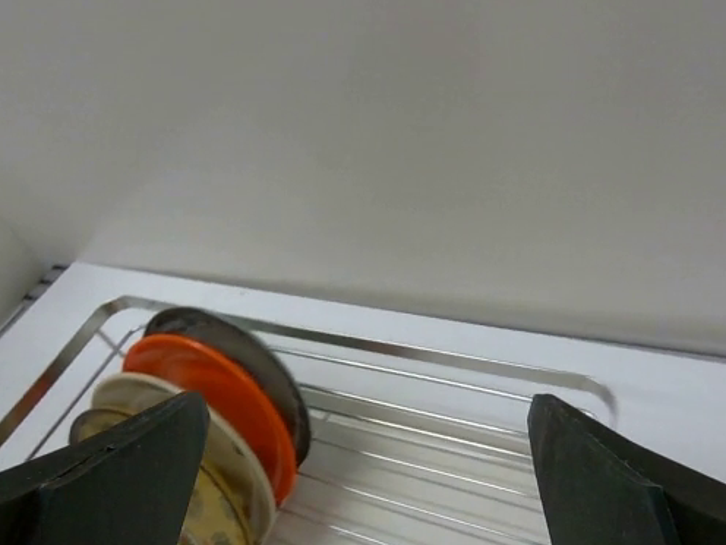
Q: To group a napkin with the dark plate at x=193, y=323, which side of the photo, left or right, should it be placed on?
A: Left.
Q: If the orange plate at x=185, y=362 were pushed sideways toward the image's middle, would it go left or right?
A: Right.
